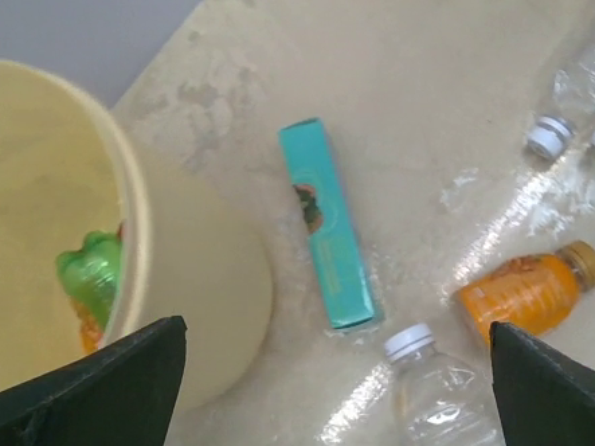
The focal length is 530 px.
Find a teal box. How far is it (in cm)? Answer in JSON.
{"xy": [343, 276], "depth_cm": 43.5}
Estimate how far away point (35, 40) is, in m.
0.47
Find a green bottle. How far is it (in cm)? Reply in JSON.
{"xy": [89, 272], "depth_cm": 40.4}
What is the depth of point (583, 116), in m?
0.44
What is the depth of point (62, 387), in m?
0.09
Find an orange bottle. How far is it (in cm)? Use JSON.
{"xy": [533, 292], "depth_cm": 39.4}
